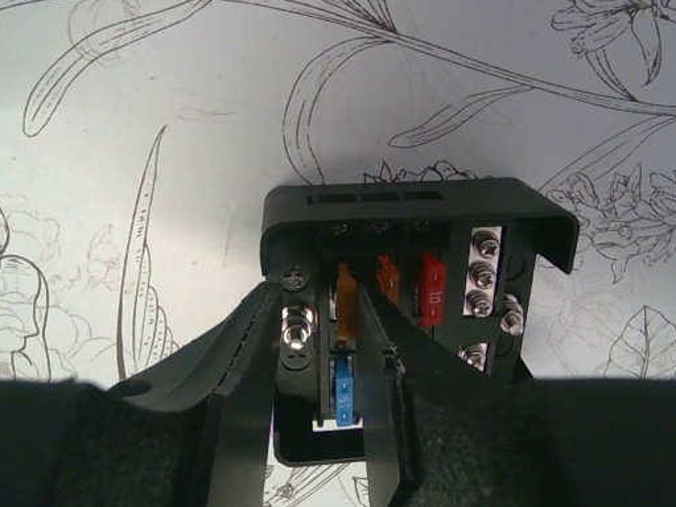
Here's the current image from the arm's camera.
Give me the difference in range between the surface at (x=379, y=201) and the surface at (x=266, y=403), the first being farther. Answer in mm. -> The surface at (x=379, y=201) is farther by 40 mm.
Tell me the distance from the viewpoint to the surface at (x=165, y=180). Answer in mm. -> Roughly 158 mm.
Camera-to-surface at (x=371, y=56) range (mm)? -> 150 mm, roughly.
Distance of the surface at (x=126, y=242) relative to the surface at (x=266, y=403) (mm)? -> Just about 85 mm.
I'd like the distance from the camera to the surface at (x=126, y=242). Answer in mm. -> Around 165 mm.
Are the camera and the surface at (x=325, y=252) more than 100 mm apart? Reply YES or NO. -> YES
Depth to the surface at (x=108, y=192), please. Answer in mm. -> 158 mm, roughly.
